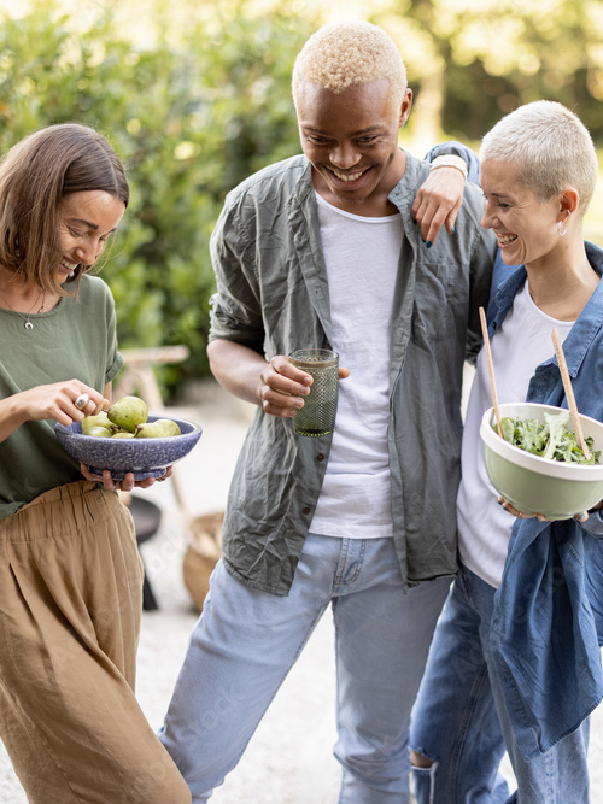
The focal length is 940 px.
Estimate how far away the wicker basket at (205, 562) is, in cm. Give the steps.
Endpoints: (212, 512), (198, 612)
True span ≈ 37.7 cm
Span in the image = sqrt((212 - 198)^2 + (612 - 512)^2) = 101 px
Distance = focal length * true span / span in the image = 940 * 37.7 / 101 = 350.9 cm
